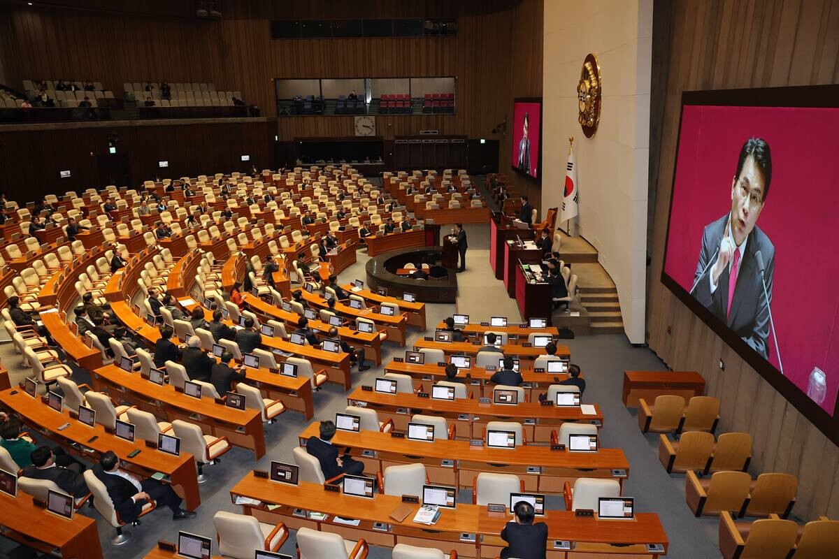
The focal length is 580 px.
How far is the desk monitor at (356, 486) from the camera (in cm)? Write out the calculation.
Edges: (342, 484), (374, 488)
True size ~ 34.4 cm
Size in pixels = sqrt((374 - 342)**2 + (488 - 484)**2) = 32 px
Distance from the camera = focal length * true size / size in pixels = 580 * 34.4 / 32 = 623.5 cm
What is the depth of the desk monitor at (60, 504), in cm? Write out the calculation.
Edges: (46, 500), (74, 510)
True size ~ 29.7 cm
Size in pixels = sqrt((74 - 46)**2 + (510 - 500)**2) = 30 px
Distance from the camera = focal length * true size / size in pixels = 580 * 29.7 / 30 = 574.2 cm
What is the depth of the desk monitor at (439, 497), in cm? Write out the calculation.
Edges: (422, 494), (456, 498)
True size ~ 35.0 cm
Size in pixels = sqrt((456 - 422)**2 + (498 - 494)**2) = 34 px
Distance from the camera = focal length * true size / size in pixels = 580 * 35.0 / 34 = 597.1 cm
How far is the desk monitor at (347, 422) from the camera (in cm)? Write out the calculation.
Edges: (335, 422), (360, 422)
True size ~ 33.0 cm
Size in pixels = 360 - 335 = 25 px
Distance from the camera = focal length * true size / size in pixels = 580 * 33.0 / 25 = 765.6 cm
